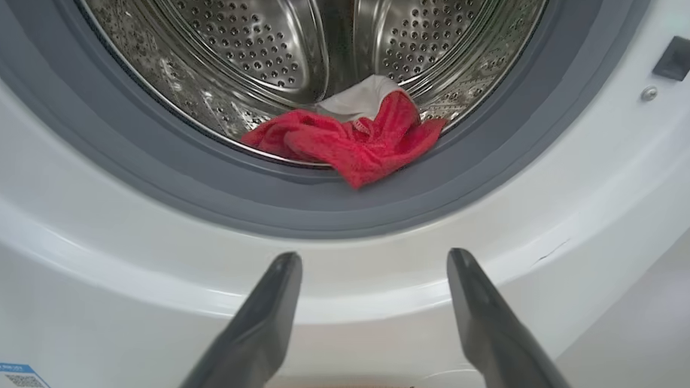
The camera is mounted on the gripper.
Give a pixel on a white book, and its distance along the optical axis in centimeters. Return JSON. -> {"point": null, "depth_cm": null}
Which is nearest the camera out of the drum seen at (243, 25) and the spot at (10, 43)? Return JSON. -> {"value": "spot at (10, 43)"}
